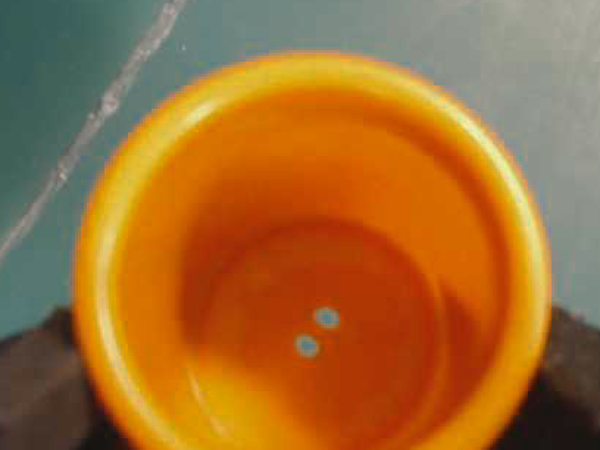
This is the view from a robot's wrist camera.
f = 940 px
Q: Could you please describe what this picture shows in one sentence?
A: The picture looks down into an orange cup with two small pale spots at its bottom, set against a greenish-grey surface with a pale line across it and dark shapes at the lower edges.
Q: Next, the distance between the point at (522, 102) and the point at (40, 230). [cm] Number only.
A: 15.4
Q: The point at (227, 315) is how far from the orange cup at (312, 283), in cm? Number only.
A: 1.5
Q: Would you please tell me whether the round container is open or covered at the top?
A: The container is open at the top.
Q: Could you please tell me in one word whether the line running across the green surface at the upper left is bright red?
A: No
